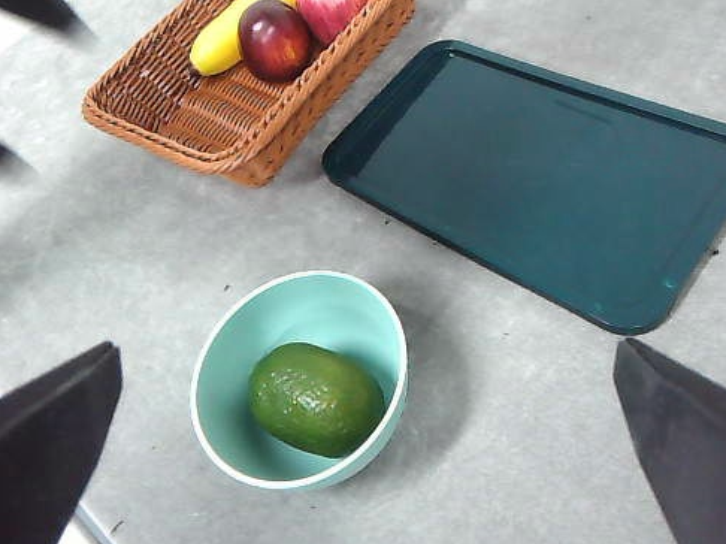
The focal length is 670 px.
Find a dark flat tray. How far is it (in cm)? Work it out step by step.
Position in the image: (551, 178)
Endpoints: (390, 81), (716, 251)
Size in pixels = sqrt((716 - 390)^2 + (251 - 81)^2) = 368 px
True size: about 26.9 cm
Distance = focal length * true size / size in pixels = 670 * 26.9 / 368 = 49.0 cm
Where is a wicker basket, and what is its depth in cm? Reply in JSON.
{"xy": [214, 127], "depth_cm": 56.5}
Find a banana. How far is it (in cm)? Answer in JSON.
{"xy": [233, 17], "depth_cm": 57.9}
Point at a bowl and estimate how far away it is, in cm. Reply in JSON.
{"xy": [220, 420], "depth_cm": 35.7}
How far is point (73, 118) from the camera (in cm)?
64.9
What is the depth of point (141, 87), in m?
0.578
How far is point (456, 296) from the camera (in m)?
0.418
